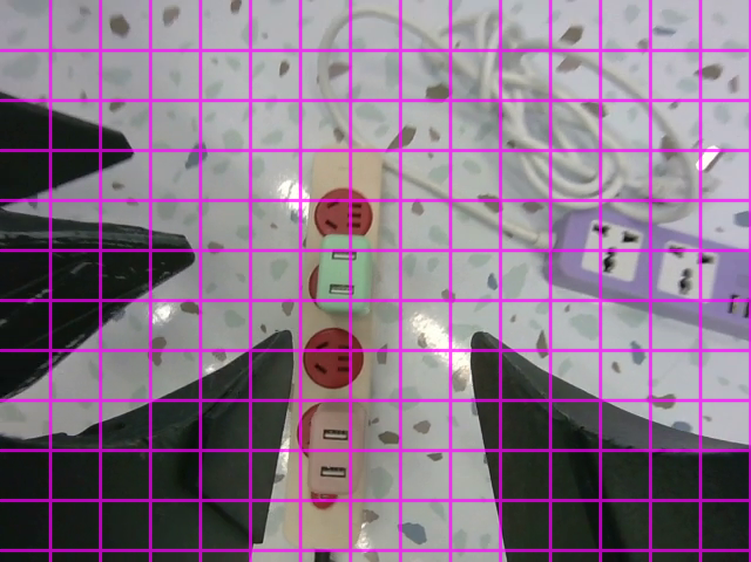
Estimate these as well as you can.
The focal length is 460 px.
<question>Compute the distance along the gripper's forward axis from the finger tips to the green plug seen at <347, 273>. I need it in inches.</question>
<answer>About 3 inches.</answer>
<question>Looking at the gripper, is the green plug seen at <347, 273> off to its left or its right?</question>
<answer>Left.</answer>
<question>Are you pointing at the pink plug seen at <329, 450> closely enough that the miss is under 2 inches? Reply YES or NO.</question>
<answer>NO.</answer>
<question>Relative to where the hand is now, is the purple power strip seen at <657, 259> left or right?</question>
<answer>Right.</answer>
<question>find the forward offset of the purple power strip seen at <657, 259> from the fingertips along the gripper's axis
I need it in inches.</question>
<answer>About 5 inches.</answer>
